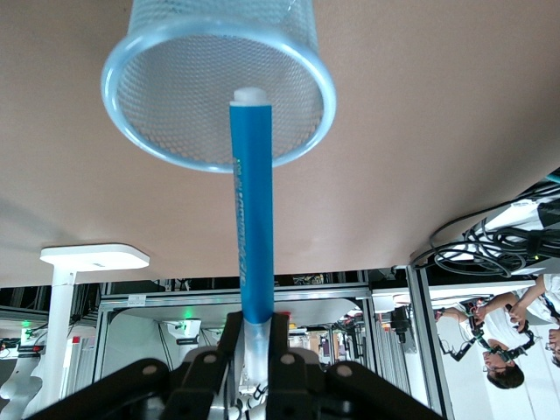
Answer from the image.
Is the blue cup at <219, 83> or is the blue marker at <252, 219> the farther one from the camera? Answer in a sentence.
Depth comparison of the blue cup at <219, 83> and the blue marker at <252, 219>: the farther is the blue cup.

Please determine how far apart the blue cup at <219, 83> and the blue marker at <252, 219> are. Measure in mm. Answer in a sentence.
The blue marker at <252, 219> lies at a distance from the blue cup at <219, 83> of about 98 millimeters.

